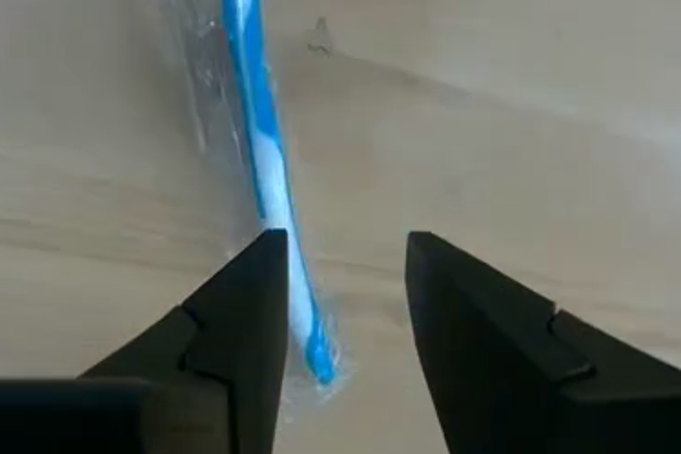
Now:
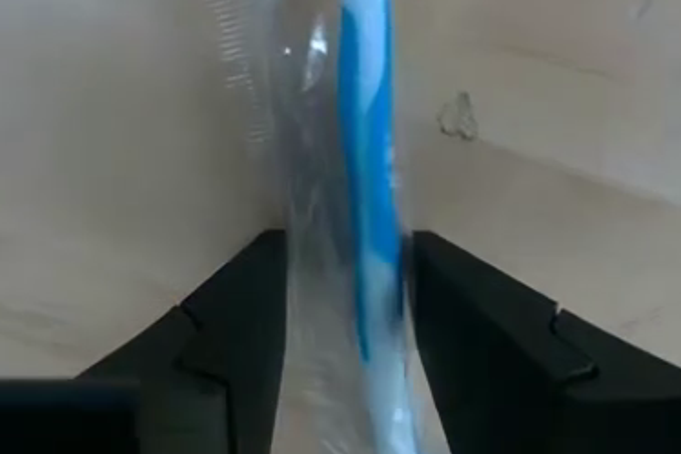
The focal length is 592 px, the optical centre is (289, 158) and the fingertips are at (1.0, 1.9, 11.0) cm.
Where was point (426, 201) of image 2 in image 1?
[303, 104]
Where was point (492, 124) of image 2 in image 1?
[344, 39]
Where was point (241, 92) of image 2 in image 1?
[154, 22]
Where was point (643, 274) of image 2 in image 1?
[454, 144]
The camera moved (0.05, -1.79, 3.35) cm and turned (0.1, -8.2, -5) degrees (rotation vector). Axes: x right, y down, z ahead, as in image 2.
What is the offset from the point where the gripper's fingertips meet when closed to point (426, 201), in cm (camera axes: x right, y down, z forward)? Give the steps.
Match in image 1: (303, 104)
Lens distortion: small
Without the rotation = (303, 104) rotated by (-0.1, 8.2, 5) degrees = (393, 109)
Shift in y = 109 − 201 = -92 px
Pixels from centre = 109 − 158 = -49 px
Depth = (focal length × move down − pixels from centre × move ahead) / shift = (592 × (-1.79) − (-49) × 3.35) / (-92) = (-1059.68 − (-164.15)) / (-92) = -895.53 / (-92) = 9.7 cm
Right of the camera = (x − centre x) × depth / focal length = (426 − 289) × 9.7 / 592 = 2.2 cm
Down from the camera = (y − centre y) × depth / focal length = (201 − 158) × 9.7 / 592 = 0.7 cm
Offset = (right, down, depth) − fingertips = (2.2, 0.7, 9.7) − (1.0, 1.9, 11.0) = (1.2, -1.2, -1.3) cm
Is that point where the fingertips would close? maybe
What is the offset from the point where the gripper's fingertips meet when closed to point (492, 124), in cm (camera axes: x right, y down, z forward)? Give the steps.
Match in image 1: (344, 39)
Lens distortion: small
Without the rotation = (344, 39) rotated by (-0.1, 8.2, 5) degrees = (442, 46)
Shift in y = 46 − 124 = -78 px
Pixels from centre = 46 − 158 = -112 px
Depth = (focal length × move down − pixels from centre × move ahead) / shift = (592 × (-1.79) − (-112) × 3.35) / (-78) = (-1059.68 − (-375.2)) / (-78) = -684.48 / (-78) = 8.8 cm
Right of the camera = (x − centre x) × depth / focal length = (492 − 289) × 8.8 / 592 = 3.0 cm
Down from the camera = (y − centre y) × depth / focal length = (124 − 158) × 8.8 / 592 = -0.5 cm
Offset = (right, down, depth) − fingertips = (3.0, -0.5, 8.8) − (1.0, 1.9, 11.0) = (2.0, -2.4, -2.2) cm
Is that point where the fingertips would close? no
